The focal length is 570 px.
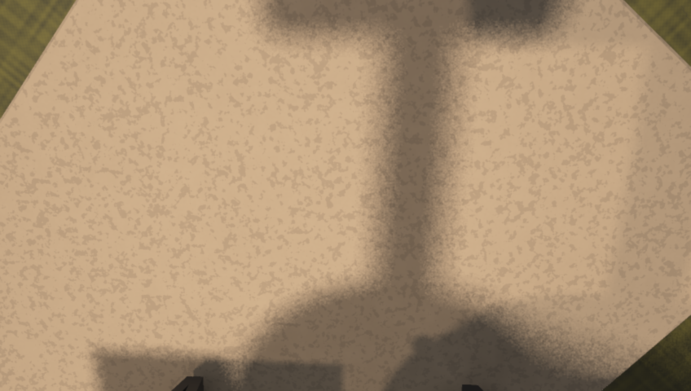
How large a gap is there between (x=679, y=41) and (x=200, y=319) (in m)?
0.14

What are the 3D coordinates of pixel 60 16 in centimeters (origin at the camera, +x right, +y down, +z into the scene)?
(-7.7, -4.8, 15.3)

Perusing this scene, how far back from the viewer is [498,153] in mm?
126

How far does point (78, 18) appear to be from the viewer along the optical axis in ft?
0.39

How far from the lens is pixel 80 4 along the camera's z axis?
4.66 inches

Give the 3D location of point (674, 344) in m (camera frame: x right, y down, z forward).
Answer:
(0.104, 0.047, 0.179)

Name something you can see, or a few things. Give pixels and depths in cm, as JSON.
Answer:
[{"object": "box", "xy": [344, 197], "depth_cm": 13.0}]

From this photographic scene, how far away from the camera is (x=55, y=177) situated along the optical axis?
13.0cm

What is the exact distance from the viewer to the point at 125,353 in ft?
0.47

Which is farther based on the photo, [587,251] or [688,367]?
[688,367]

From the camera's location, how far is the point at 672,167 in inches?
4.95

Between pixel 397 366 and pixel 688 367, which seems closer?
pixel 397 366

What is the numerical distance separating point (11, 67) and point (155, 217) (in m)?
0.07

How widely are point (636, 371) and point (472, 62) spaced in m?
0.12

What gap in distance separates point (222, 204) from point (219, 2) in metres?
0.04

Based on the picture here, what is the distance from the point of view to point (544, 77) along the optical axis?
0.395 feet

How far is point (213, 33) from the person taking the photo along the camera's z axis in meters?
0.12
